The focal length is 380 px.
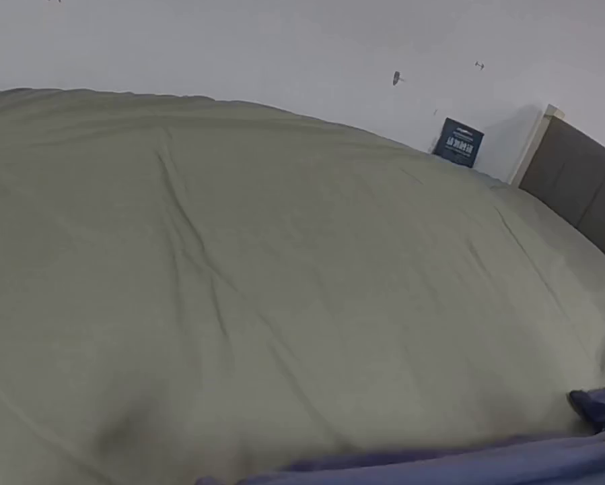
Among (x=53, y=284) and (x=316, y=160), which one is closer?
(x=53, y=284)

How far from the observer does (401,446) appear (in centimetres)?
25.3

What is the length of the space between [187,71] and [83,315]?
2.972ft

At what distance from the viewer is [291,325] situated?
1.049 feet

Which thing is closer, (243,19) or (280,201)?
(280,201)

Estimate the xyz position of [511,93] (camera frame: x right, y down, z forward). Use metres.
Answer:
(0.752, -0.557, 1.215)

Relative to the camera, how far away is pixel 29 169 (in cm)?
42.0

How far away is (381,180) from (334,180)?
0.408 ft

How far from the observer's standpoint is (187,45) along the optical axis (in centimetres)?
94.0

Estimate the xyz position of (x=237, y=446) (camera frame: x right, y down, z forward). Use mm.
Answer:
(-38, 127, 212)

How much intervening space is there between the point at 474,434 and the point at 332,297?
18.4 centimetres

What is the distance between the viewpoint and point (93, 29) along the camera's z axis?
2.764 ft

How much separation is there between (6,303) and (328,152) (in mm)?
637

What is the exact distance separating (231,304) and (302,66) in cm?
92.3

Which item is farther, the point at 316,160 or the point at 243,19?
the point at 243,19

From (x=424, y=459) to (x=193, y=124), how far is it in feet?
2.165

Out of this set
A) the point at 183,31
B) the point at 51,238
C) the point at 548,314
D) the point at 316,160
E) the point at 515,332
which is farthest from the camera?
the point at 183,31

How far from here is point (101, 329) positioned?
0.252m

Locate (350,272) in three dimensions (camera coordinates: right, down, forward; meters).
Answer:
(0.053, 0.031, 0.419)

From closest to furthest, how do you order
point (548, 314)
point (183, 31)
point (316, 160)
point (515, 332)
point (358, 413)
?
point (358, 413) → point (515, 332) → point (548, 314) → point (316, 160) → point (183, 31)

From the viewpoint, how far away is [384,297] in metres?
0.401

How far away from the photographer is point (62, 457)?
0.164m

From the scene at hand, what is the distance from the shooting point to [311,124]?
0.943 m
